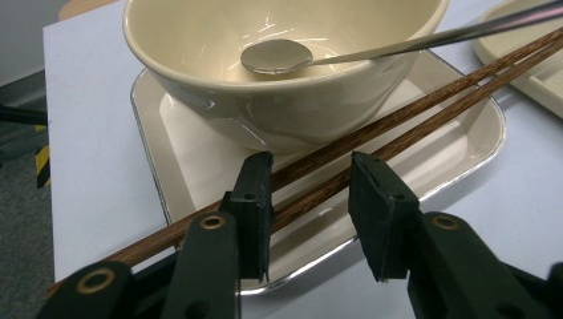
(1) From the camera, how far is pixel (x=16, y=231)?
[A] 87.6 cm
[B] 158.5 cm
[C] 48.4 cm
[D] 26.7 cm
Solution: A
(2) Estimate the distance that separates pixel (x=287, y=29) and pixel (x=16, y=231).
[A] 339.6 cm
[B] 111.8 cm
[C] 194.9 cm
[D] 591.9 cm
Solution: B
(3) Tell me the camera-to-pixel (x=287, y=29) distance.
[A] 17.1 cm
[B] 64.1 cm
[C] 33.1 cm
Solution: A
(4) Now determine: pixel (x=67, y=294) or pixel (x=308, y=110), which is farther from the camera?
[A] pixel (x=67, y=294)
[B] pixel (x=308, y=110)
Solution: B
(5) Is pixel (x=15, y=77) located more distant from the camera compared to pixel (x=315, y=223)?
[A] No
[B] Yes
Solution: B
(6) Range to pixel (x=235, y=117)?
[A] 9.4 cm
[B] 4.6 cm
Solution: A
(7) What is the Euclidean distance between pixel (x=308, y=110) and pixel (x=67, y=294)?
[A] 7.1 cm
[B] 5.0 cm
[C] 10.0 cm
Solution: A
